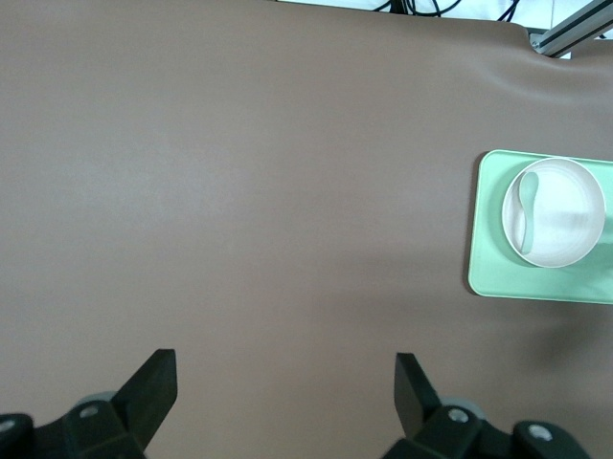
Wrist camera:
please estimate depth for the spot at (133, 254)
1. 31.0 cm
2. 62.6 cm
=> 2
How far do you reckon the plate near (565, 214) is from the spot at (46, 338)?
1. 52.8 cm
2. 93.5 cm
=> 2
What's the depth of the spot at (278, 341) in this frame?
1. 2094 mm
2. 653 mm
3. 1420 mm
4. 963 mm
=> 2
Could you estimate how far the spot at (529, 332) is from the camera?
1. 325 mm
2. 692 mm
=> 2
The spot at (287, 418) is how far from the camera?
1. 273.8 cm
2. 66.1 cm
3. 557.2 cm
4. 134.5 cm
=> 2
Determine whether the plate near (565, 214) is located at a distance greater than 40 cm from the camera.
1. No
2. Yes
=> 2
